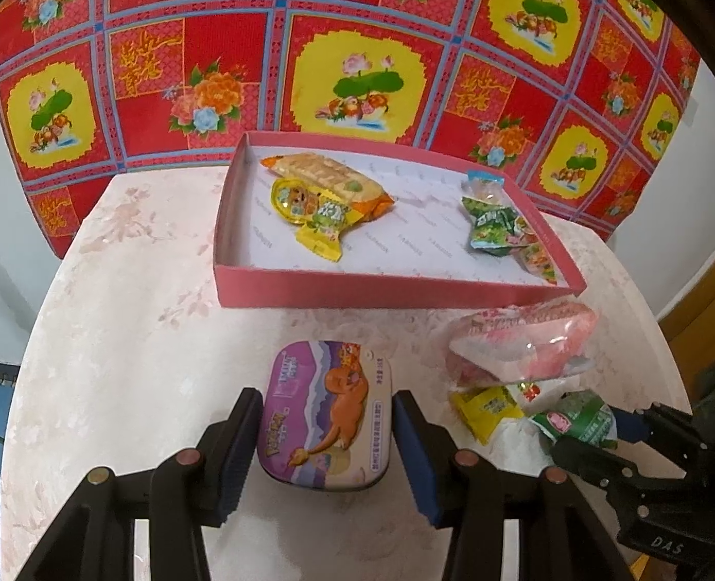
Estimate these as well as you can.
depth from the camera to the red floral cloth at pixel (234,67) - 19.3cm
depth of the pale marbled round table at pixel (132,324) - 13.9cm
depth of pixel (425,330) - 18.6cm
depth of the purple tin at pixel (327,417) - 10.3cm
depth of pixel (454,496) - 6.5cm
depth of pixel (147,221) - 19.1cm
